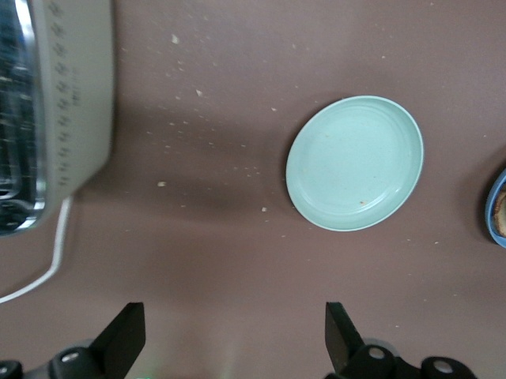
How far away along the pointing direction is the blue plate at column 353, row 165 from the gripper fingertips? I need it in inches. It's 11.4 in.
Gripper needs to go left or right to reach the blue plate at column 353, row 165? Right, as far as I can tell.
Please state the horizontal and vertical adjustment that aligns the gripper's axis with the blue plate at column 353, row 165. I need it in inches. It's 6.0 in right and 3.0 in up in the gripper's frame.
